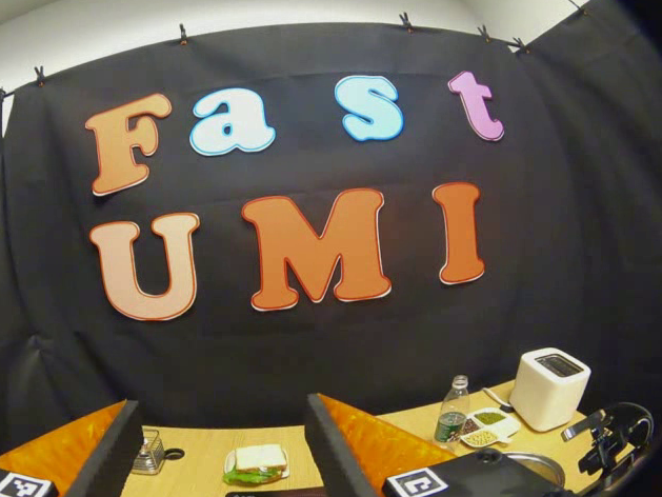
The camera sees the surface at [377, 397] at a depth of 82 cm.
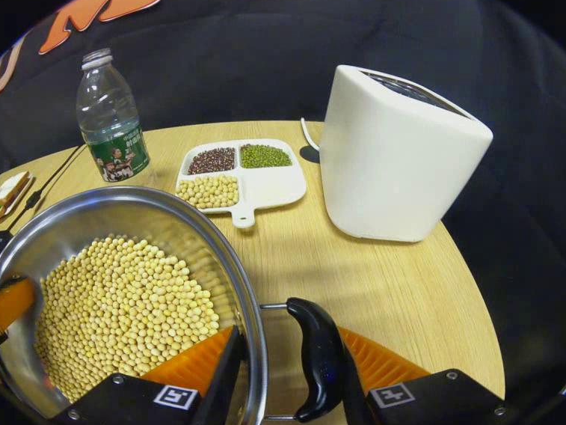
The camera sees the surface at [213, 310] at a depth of 16 cm.
